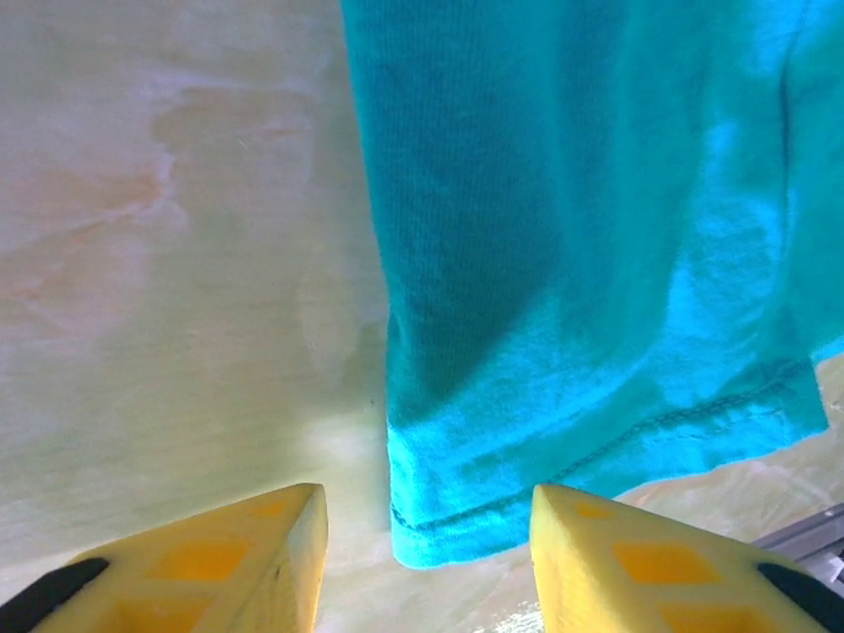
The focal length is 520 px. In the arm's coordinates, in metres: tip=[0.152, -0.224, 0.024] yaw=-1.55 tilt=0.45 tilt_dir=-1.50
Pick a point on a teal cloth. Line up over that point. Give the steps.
Teal cloth: pixel (608, 178)
Where the gripper would land: (427, 478)
Offset right in the picture ≈ 0.034 m
Offset up in the picture ≈ 0.051 m
Picture right, in the arm's axes = (cos(yaw), sin(yaw)) = (cos(-1.55), sin(-1.55)) = (0.021, -1.000)
Picture up, in the arm's axes = (-sin(yaw), cos(yaw)) = (1.000, 0.021)
Move = offset right · picture right + offset up · picture up = 0.034 · (0.021, -1.000) + 0.051 · (1.000, 0.021) = (0.052, -0.033) m
New position = tip + move = (0.152, -0.224) + (0.052, -0.033) = (0.204, -0.257) m
Length of the move = √(0.052² + (-0.033)²) = 0.062 m
Lined up before the move (within 0.02 m)? 0.062 ≥ 0.02, so no
